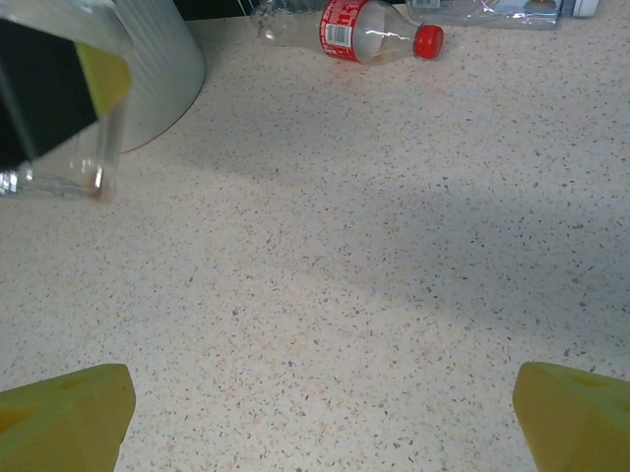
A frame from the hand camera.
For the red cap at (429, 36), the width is 3 centimetres.
